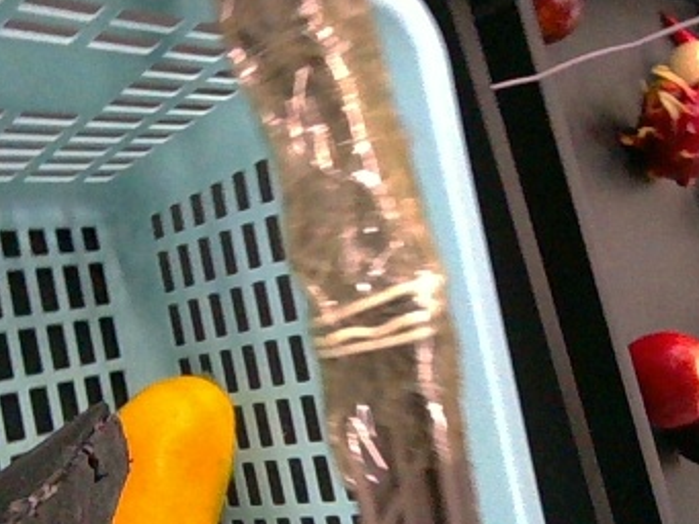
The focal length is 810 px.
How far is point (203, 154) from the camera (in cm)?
37.0
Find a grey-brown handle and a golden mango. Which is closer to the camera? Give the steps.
Grey-brown handle: pixel (343, 256), depth ≈ 9.1 cm
Golden mango: pixel (158, 506), depth ≈ 33.8 cm
Compare the depths: 9.1 < 33.8
Closer to the camera: grey-brown handle
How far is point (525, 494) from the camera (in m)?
0.312
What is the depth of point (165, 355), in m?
0.404
